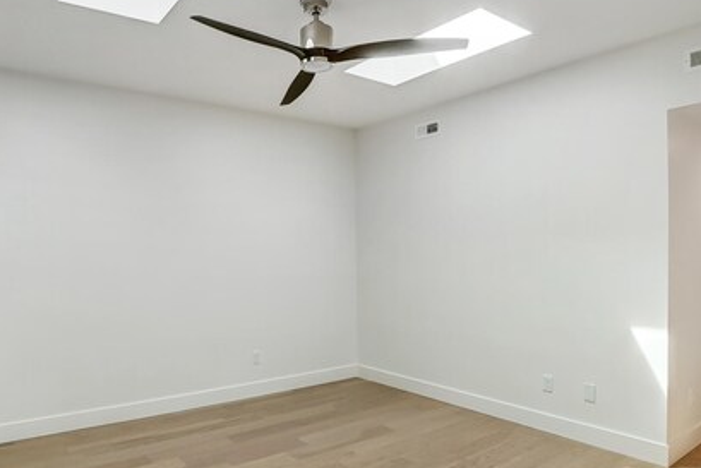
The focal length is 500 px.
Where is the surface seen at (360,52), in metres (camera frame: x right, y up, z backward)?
(0.04, 0.89, -2.51)

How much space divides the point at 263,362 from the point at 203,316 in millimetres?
777

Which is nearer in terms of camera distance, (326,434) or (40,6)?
(40,6)

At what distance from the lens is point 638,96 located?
3.45m

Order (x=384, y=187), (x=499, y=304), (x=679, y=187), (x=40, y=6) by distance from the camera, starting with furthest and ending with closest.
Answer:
(x=384, y=187) > (x=499, y=304) > (x=679, y=187) > (x=40, y=6)

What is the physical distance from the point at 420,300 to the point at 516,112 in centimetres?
183

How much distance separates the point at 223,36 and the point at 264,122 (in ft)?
5.73

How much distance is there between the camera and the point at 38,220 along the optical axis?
342cm

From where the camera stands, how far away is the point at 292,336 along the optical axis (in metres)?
4.85

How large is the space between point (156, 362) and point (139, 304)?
20.2 inches

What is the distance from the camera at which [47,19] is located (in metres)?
2.69

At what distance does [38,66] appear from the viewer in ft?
10.9

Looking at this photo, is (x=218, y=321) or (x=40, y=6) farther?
(x=218, y=321)

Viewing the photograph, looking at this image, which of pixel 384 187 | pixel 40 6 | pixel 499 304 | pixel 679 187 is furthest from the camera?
pixel 384 187

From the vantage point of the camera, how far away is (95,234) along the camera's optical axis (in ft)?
12.1

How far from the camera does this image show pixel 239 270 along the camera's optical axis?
450 cm

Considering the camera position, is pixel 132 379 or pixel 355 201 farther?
pixel 355 201

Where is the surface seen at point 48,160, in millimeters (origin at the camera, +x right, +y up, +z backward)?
(-2248, 548, -3493)

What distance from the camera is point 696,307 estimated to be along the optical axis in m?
3.67

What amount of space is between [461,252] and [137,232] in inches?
108

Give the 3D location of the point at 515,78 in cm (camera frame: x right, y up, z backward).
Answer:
(122, 118, -402)

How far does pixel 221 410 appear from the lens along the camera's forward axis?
408 centimetres

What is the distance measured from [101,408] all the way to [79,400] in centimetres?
18
